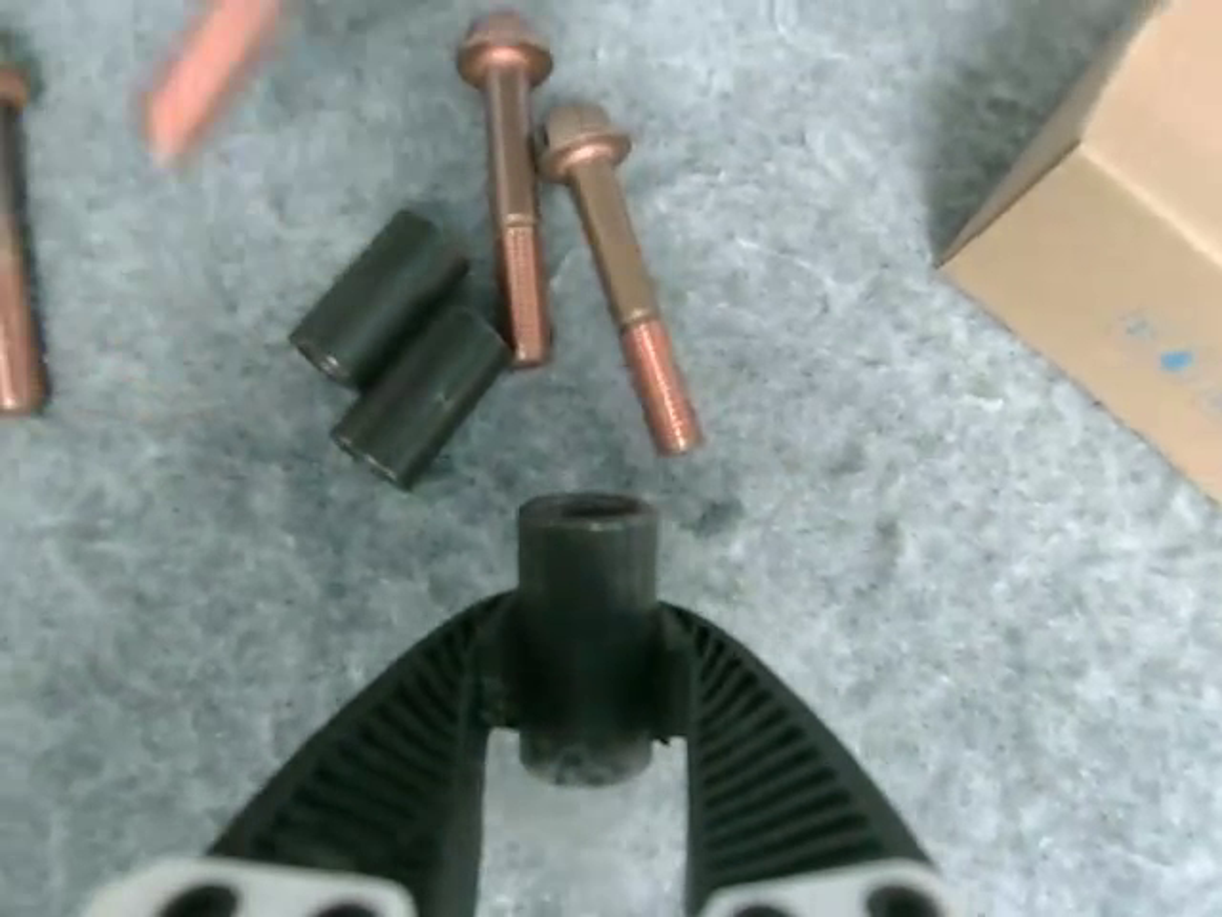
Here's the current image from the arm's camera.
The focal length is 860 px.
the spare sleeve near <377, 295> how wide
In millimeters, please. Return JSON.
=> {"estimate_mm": 17}
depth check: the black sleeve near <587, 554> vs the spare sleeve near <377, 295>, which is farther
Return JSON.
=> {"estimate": "spare sleeve"}
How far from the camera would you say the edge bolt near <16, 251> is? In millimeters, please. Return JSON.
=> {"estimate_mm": 159}
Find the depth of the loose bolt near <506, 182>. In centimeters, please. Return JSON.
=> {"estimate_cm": 17.7}
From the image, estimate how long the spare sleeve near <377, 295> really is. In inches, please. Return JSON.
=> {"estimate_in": 1.4}
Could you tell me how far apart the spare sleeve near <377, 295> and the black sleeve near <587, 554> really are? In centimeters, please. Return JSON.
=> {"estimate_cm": 7.9}
